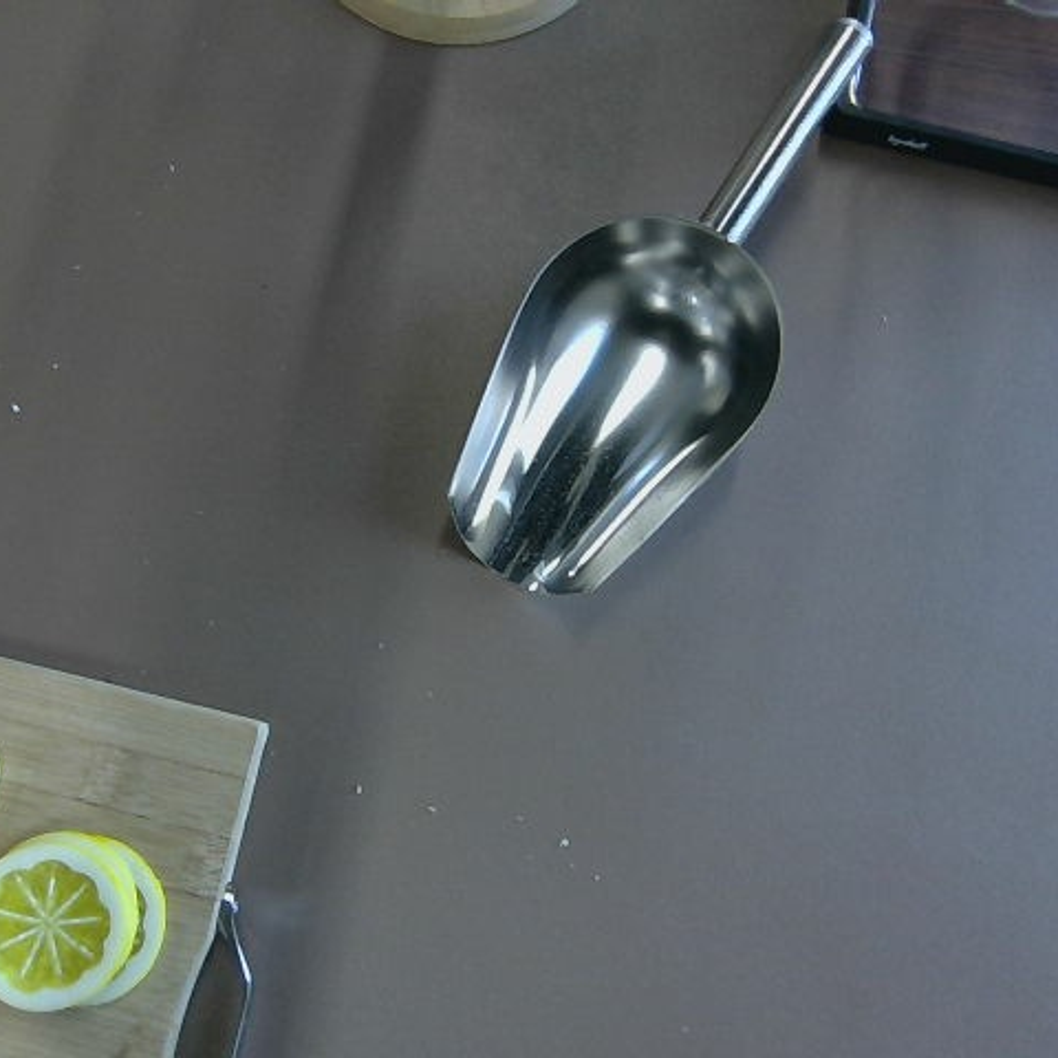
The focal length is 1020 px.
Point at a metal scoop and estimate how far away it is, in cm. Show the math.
Location: (640, 353)
Edge pixels: (607, 228), (769, 390)
Apparent size = sqrt((769 - 607)^2 + (390 - 228)^2) = 229 px
Actual size ≈ 8.5 cm
Depth = focal length * actual size / apparent size = 1020 * 8.5 / 229 = 37.9 cm
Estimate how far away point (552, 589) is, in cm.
39.0
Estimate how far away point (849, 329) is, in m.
0.416
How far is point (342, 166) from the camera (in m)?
0.428
